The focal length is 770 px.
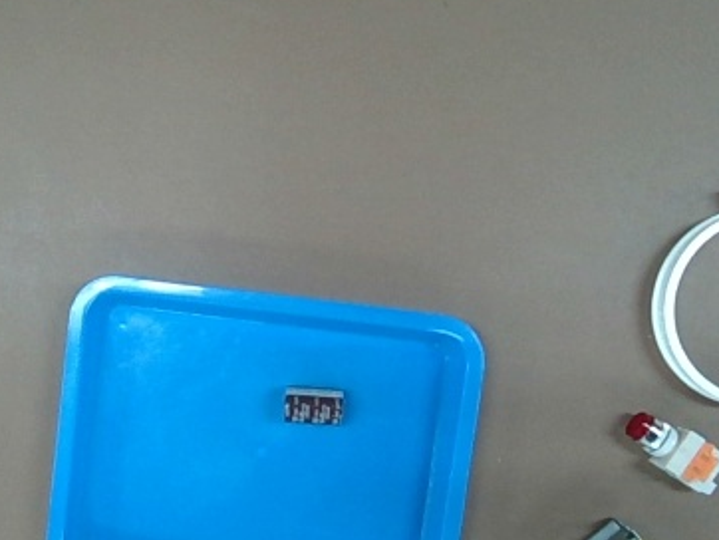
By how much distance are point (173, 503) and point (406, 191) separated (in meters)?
0.326

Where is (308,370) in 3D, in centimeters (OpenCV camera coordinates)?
(-4.3, 8.4, 64.1)

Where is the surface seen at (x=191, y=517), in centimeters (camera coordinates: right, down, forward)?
(-14.2, 20.9, 62.4)

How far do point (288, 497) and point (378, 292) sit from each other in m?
0.188

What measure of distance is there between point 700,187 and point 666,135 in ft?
0.167

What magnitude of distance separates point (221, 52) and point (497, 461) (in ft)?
1.351

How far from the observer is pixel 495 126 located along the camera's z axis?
0.668 m

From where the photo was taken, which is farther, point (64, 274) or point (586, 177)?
point (586, 177)

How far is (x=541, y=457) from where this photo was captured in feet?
2.157

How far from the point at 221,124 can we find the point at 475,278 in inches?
9.73

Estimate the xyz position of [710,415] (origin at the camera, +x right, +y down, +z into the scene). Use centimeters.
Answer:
(29.2, 12.4, 67.2)

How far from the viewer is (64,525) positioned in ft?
1.930

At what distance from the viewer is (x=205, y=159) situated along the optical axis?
644 mm

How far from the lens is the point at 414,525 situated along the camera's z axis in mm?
642

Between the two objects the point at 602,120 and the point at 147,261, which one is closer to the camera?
the point at 147,261

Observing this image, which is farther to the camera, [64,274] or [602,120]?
[602,120]

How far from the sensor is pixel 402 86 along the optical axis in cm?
66.3

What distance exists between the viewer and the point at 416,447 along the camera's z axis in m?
0.646

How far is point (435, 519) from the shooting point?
0.626 meters

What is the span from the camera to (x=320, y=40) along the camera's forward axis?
659 millimetres

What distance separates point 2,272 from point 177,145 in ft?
0.599
